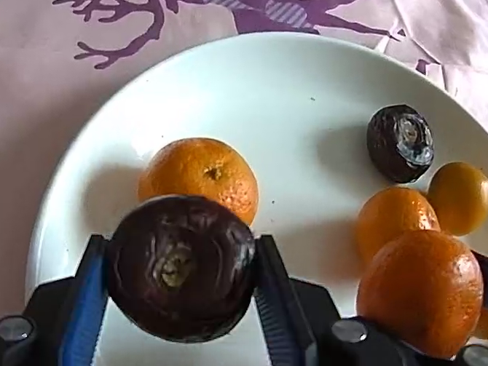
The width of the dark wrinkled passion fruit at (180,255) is 3.7 centimeters.
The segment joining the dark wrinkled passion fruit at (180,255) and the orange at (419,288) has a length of 6.9 centimeters.
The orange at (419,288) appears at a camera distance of 10.8 centimeters.
